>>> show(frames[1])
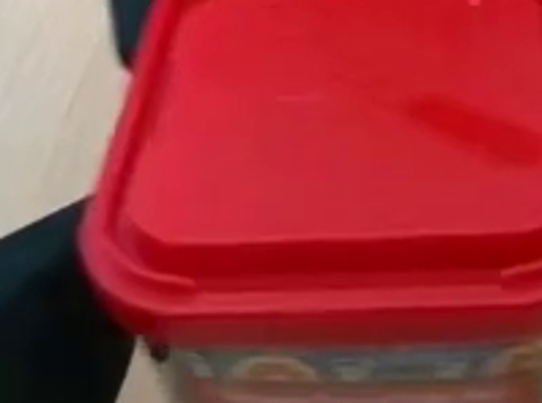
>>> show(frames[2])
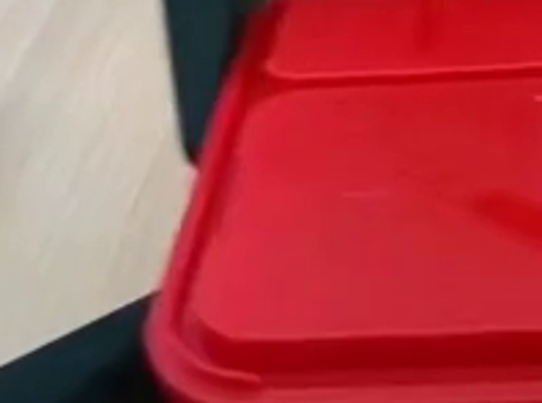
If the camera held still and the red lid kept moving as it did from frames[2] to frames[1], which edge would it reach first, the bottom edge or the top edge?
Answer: the top edge
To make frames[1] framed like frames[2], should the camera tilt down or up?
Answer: up
